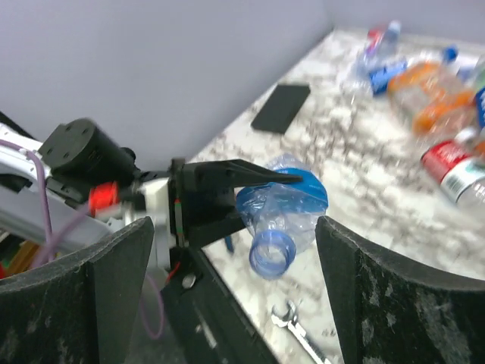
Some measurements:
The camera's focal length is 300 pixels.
<question>Camera's view: is leftward or rightward the way to push the bottle at pixel (280, 214) so it ends up touching the label at pixel (450, 164)?</question>
<answer>rightward</answer>
<question>Rebuilding this photo as paper cutout layers, should the label at pixel (450, 164) be placed behind the bottle at pixel (280, 214)?</question>
<answer>yes</answer>
<question>If the gripper moved a little to the right in this view, would it get closer to the label at pixel (450, 164)?</question>
<answer>yes</answer>
<question>Relative to the label at pixel (450, 164), does the bottle at pixel (280, 214) belong to the background or the foreground of the shot?</question>
<answer>the foreground</answer>
